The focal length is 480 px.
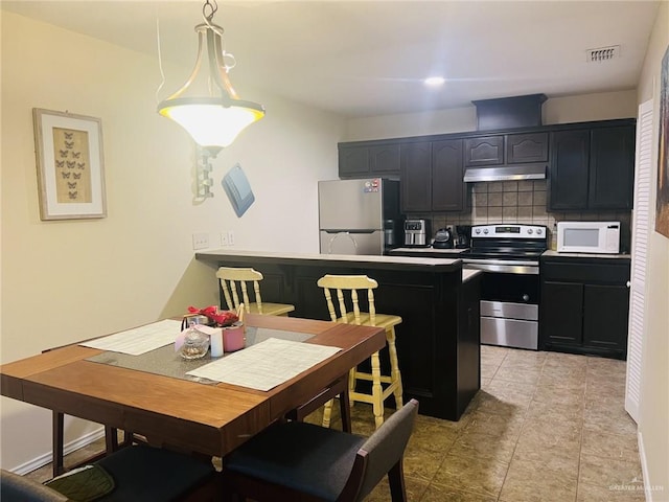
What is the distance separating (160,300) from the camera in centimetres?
330

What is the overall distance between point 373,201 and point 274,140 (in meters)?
1.20

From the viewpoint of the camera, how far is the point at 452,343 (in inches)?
115

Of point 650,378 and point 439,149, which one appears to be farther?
point 439,149

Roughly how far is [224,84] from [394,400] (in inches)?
86.9

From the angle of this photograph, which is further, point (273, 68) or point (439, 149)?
point (439, 149)

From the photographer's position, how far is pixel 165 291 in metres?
3.33

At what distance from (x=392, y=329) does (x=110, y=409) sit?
175 cm

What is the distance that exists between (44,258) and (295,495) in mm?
1958

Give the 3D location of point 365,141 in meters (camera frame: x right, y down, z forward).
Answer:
(0.35, -1.22, 5.43)

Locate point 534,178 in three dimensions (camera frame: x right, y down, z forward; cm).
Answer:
(187, -68, 453)

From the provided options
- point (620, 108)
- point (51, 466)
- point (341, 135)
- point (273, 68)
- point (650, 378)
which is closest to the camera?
point (650, 378)

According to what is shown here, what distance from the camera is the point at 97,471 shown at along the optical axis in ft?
5.02

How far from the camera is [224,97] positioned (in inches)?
71.4

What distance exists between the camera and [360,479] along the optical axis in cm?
128

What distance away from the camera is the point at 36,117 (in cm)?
255

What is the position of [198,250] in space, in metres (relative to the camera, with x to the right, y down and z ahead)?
(-1.02, 0.00, 3.61)

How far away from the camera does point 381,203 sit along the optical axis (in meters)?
4.93

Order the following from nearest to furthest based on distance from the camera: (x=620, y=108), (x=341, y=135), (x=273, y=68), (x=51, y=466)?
1. (x=51, y=466)
2. (x=273, y=68)
3. (x=620, y=108)
4. (x=341, y=135)

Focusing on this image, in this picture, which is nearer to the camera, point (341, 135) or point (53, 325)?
point (53, 325)

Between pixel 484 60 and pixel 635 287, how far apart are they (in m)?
1.79

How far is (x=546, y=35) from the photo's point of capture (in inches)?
115

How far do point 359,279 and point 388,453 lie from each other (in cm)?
134
